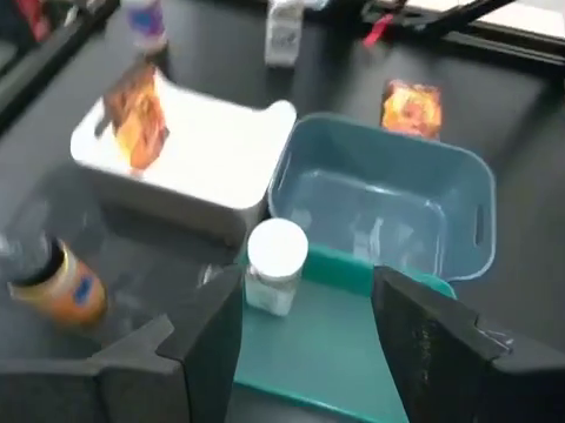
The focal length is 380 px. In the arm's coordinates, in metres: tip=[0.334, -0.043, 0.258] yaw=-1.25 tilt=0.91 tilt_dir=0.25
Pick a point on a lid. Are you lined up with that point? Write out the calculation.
Lid: at (277, 244)
Going straight down, the gripper lands at: (257, 396)
Error right in the picture ≈ 0.006 m
Error up in the picture ≈ 0.093 m
Picture right, in the arm's axes = (cos(yaw), sin(yaw)) = (cos(-1.25), sin(-1.25)) = (0.315, -0.949)
Picture up, in the arm's axes = (-sin(yaw), cos(yaw)) = (0.949, 0.315)
Move = error right × picture right + error up × picture up = 0.006 × (0.315, -0.949) + 0.093 × (0.949, 0.315) = (0.090, 0.024) m
Target = tip + move = (0.334, -0.043) + (0.090, 0.024) = (0.424, -0.019) m
Distance to move = √(0.090² + 0.024²) = 0.093 m
Lined up (within 0.02 m)? 0.093 ≥ 0.02, so no
